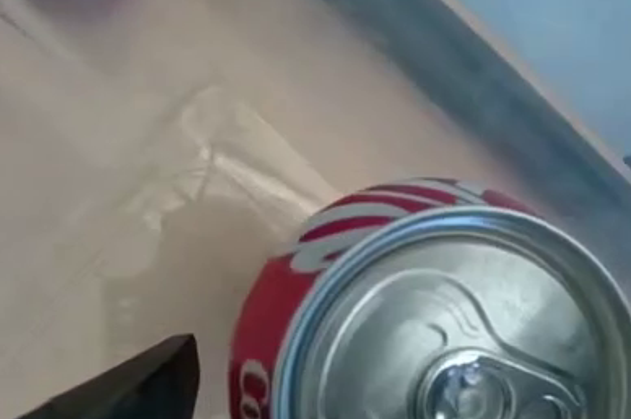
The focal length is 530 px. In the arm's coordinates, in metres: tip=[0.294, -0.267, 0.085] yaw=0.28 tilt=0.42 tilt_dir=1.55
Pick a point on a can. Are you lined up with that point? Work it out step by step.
Can: at (441, 385)
Where the gripper would land: (385, 363)
Gap right in the picture: about 0.000 m
Gap up in the picture: about 0.002 m
Picture right, in the arm's axes = (cos(yaw), sin(yaw)) = (cos(0.28), sin(0.28)) = (0.961, 0.276)
Picture up, in the arm's axes = (-sin(yaw), cos(yaw)) = (-0.276, 0.961)
Move = gap right * picture right + gap up * picture up = 0.000 * (0.961, 0.276) + 0.002 * (-0.276, 0.961) = (-0.001, 0.002) m
Target = tip + move = (0.294, -0.267) + (-0.001, 0.002) = (0.293, -0.265) m
Distance to move = sqrt((-0.001)^2 + 0.002^2) = 0.002 m
Lined up (within 0.02 m)? 0.002 < 0.02, so yes
